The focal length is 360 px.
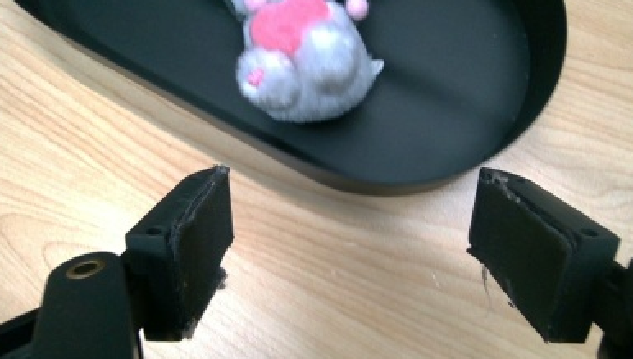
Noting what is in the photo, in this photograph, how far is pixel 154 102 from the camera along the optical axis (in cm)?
18.9

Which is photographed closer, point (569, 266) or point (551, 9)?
point (569, 266)

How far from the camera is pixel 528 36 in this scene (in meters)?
0.178

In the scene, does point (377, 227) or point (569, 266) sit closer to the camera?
point (569, 266)

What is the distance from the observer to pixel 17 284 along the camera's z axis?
0.565ft

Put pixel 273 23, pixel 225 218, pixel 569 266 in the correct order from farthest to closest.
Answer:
pixel 273 23, pixel 225 218, pixel 569 266

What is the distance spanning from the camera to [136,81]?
17.5cm

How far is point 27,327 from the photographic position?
6.0 cm

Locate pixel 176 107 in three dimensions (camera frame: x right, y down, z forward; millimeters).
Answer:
(-73, -38, 188)

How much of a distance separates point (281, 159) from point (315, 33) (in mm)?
59

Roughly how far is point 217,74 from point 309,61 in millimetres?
73

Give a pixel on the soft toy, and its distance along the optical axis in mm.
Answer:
[302, 49], 137 mm

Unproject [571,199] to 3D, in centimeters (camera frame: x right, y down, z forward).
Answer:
(11.9, 0.9, 16.4)

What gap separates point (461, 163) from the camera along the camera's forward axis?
16.9cm

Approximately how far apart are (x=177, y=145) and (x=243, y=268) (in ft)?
0.234

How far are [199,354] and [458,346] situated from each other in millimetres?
114

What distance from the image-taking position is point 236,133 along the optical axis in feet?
0.557

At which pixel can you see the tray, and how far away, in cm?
(499, 135), 17.1 cm

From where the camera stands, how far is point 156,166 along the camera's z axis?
0.181m
